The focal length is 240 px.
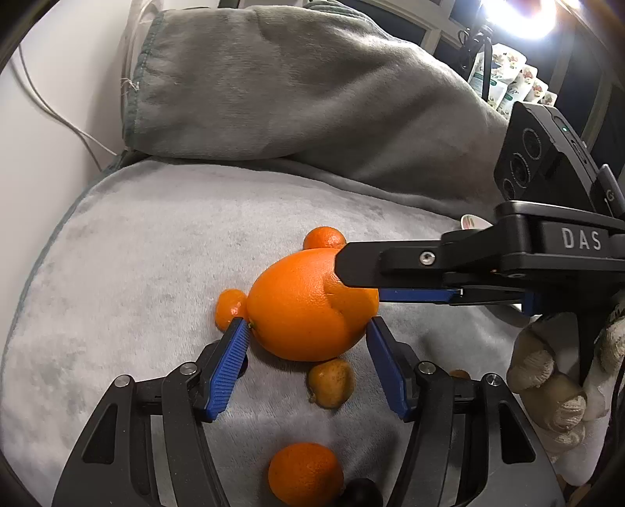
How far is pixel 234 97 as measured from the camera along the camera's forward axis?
202 mm

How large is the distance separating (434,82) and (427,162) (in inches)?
4.35

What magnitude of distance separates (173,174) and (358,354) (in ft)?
0.822

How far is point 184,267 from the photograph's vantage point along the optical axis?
6.21 inches

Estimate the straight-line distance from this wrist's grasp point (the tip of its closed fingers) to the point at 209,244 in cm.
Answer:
10.2

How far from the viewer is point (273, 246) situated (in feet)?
0.639

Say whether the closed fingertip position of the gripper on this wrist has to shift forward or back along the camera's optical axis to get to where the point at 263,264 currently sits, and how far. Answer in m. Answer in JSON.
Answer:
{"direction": "forward", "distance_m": 0.050}

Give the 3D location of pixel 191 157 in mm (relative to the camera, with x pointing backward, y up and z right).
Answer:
(-237, 118, -134)

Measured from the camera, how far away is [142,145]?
0.196 metres

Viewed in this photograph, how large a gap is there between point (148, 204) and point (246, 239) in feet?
0.346

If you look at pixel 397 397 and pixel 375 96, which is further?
pixel 375 96

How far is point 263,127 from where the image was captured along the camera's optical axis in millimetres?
226

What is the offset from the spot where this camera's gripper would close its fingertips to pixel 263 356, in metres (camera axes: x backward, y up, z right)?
(-0.004, -0.023, -0.026)

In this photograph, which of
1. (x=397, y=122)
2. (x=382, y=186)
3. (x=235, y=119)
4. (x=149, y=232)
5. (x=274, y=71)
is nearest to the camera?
(x=149, y=232)

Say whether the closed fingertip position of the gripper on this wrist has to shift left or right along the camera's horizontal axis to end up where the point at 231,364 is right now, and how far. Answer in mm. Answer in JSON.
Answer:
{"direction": "left", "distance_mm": 31}

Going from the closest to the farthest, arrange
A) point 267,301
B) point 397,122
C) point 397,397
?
1. point 397,397
2. point 267,301
3. point 397,122

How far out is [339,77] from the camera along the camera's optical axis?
0.629 feet

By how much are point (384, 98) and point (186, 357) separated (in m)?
0.291

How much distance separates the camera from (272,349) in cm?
11.7

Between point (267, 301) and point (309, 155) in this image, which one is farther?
point (309, 155)

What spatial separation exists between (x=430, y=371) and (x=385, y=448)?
84 millimetres

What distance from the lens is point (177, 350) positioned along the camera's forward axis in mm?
119

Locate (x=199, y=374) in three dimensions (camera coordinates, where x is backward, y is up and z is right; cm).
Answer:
(-7.1, -4.0, -3.8)

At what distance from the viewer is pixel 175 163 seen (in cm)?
23.6

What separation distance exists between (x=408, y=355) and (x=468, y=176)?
33.2cm

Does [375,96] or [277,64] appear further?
[375,96]

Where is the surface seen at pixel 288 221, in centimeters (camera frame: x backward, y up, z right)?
(-21.9, 3.5, -1.8)
